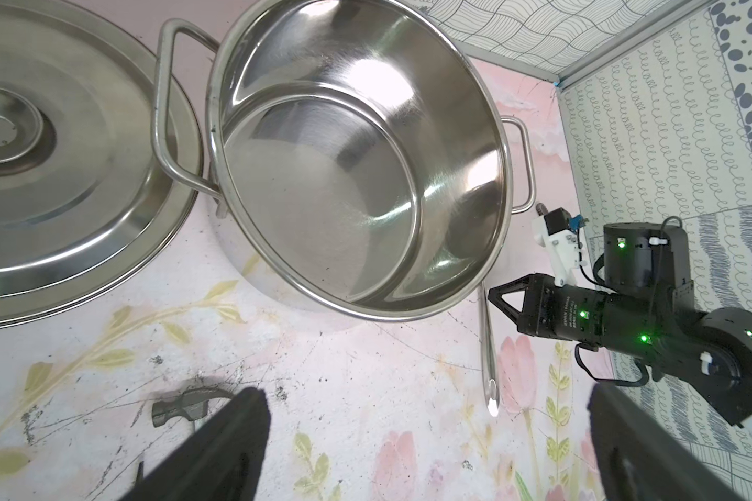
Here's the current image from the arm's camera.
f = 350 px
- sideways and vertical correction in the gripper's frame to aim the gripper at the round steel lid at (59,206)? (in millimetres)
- 293 millimetres left, then 39 millimetres down
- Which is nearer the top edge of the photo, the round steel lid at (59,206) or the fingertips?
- the round steel lid at (59,206)
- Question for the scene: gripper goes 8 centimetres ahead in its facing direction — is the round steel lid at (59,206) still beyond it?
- yes
